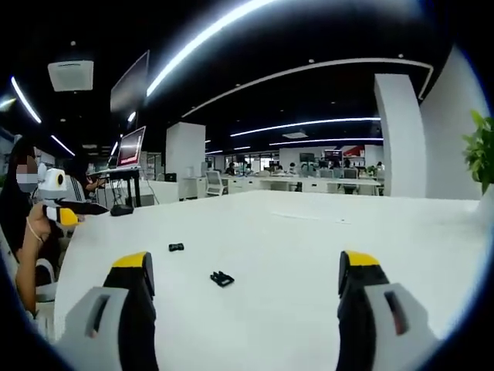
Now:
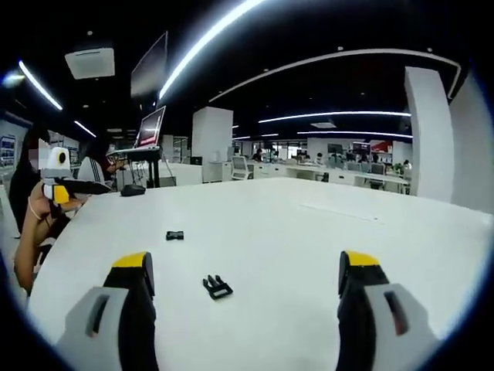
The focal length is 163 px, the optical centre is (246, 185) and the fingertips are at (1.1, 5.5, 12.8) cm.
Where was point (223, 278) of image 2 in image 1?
[225, 273]
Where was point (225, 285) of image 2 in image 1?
[228, 277]
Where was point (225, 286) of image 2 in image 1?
[228, 277]
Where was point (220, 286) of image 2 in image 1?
[224, 277]
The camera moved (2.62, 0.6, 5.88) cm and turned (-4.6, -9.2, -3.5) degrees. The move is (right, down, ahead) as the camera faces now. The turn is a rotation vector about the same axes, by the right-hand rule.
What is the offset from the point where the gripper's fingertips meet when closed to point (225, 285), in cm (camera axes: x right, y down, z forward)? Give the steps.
Match in image 1: (228, 277)
Lens distortion: significant, but it mostly cancels in the depth
Without the rotation = (228, 277) rotated by (4.6, 9.2, 3.5) degrees = (250, 259)
Parallax in y = 259 - 285 = -26 px
Pixels from centre = 259 - 185 = 74 px
Depth = (focal length · move down - pixels from centre · move ahead) / parallax = (163 · 0.6 - 74 · 5.88) / (-26) = (97.8 - 435.12) / (-26) = -337.32 / (-26) = 13.0 cm
Right of the camera ≈ -1.9 cm
Down from the camera ≈ 9.4 cm
From the fingertips = (right, down, depth) - fingertips = (-1.9, 9.4, 13.0) - (1.1, 5.5, 12.8) = (-3.0, 3.9, 0.2) cm
Would closing now pinch that exact spot? no
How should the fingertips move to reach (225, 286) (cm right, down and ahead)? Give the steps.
Match in image 1: (228, 277)
Lens distortion: significant, but it mostly cancels in the depth
Without the rotation = (228, 277) rotated by (4.6, 9.2, 3.5) degrees = (250, 259)
Parallax in y = 259 - 286 = -27 px
Pixels from centre = 259 - 185 = 74 px
Depth = (focal length · move down - pixels from centre · move ahead) / parallax = (163 · 0.6 - 74 · 5.88) / (-27) = (97.8 - 435.12) / (-27) = -337.32 / (-27) = 12.5 cm
Right of the camera ≈ -1.9 cm
Down from the camera ≈ 9.1 cm
From the fingertips = (right, down, depth) - fingertips = (-1.9, 9.1, 12.5) - (1.1, 5.5, 12.8) = (-3.0, 3.6, -0.3) cm
Would closing now pinch that exact spot? no
